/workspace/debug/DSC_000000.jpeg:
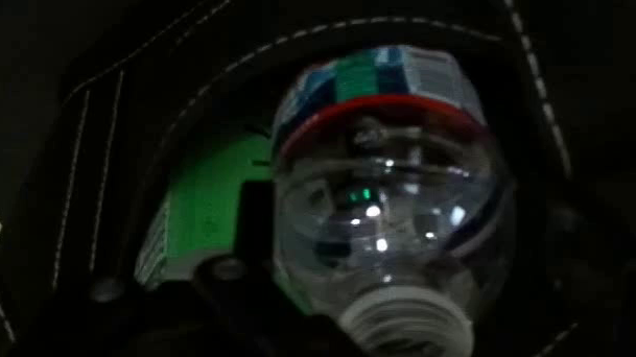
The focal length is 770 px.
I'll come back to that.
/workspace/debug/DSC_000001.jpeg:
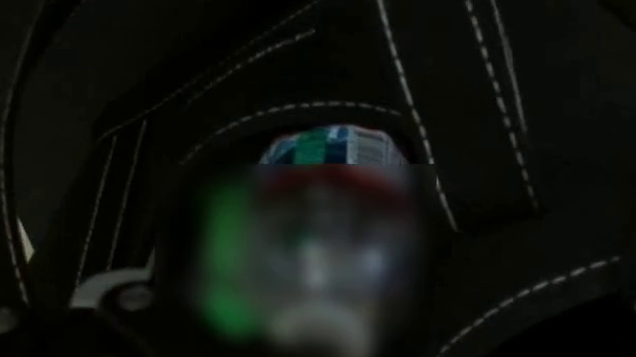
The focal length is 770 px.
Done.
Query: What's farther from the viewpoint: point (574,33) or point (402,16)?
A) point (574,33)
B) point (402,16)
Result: A
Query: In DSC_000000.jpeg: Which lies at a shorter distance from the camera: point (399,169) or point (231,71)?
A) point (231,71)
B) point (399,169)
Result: B
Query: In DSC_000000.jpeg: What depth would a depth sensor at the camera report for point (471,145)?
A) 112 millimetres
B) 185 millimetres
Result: B
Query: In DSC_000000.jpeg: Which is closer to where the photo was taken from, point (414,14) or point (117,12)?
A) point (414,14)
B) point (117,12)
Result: A
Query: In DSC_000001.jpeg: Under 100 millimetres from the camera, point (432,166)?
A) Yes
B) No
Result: B
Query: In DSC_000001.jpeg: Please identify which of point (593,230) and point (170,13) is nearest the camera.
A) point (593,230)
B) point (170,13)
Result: A
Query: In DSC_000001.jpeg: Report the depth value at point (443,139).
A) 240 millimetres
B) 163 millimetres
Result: A
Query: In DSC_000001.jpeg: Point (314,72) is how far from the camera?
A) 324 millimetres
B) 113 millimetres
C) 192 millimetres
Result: A
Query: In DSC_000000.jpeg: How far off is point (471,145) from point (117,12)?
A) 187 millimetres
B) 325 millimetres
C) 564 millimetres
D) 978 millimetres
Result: B
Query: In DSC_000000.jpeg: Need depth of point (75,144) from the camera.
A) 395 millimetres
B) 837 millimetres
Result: A
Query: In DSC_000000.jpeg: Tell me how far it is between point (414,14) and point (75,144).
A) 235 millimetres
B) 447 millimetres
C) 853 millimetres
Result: A
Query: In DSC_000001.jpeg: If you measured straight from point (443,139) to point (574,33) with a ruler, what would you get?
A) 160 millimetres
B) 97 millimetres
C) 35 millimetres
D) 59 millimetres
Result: A
